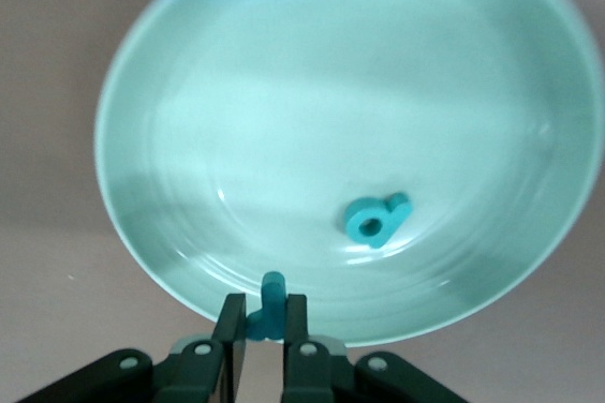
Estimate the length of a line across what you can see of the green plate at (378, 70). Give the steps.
True size ≈ 18.8 cm
Edges: (106, 76), (598, 172)
Size in the image = sqrt((598 - 106)^2 + (172 - 76)^2) = 501 px
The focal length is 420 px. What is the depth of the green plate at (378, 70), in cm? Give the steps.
Distance from the camera = focal length * true size / size in the image = 420 * 18.8 / 501 = 15.8 cm
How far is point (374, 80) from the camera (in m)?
0.16
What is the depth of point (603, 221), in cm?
20.6
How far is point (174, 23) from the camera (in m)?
0.14
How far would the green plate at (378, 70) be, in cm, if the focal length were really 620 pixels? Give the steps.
Distance from the camera = focal length * true size / size in the image = 620 * 18.8 / 501 = 23.3 cm
